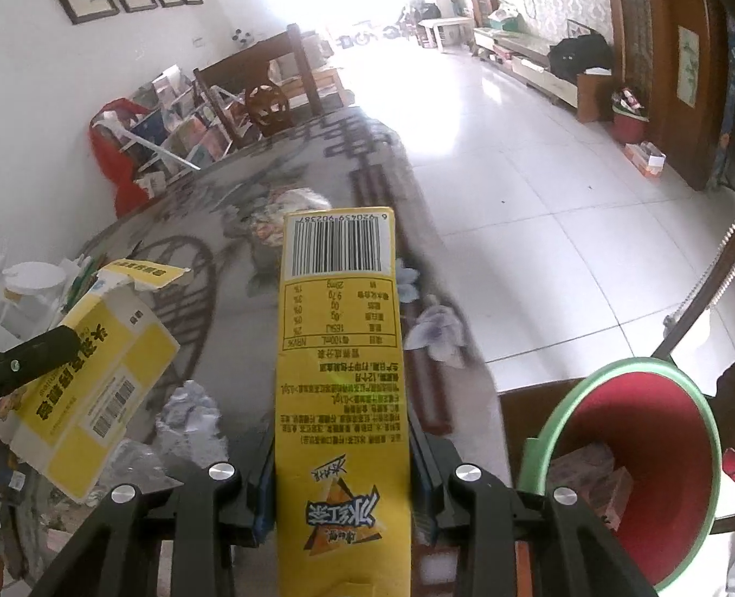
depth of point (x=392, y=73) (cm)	297.7
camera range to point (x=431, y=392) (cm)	22.7
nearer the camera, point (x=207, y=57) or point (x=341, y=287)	point (x=341, y=287)
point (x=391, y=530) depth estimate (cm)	7.1
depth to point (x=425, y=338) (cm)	25.4
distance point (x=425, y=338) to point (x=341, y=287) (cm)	17.1
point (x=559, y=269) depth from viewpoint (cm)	111.6
